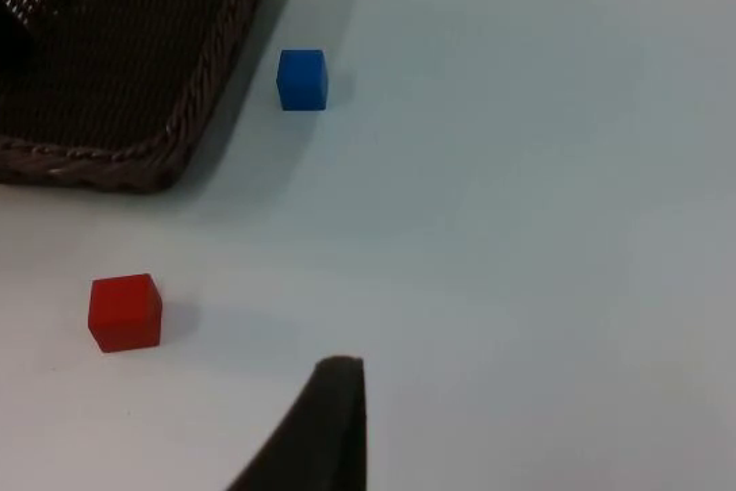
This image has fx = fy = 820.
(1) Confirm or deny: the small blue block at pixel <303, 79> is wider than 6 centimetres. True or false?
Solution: false
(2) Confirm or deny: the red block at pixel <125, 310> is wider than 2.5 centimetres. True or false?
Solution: true
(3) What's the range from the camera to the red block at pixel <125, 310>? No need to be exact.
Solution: around 42 centimetres
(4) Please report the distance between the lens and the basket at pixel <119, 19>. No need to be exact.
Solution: around 60 centimetres
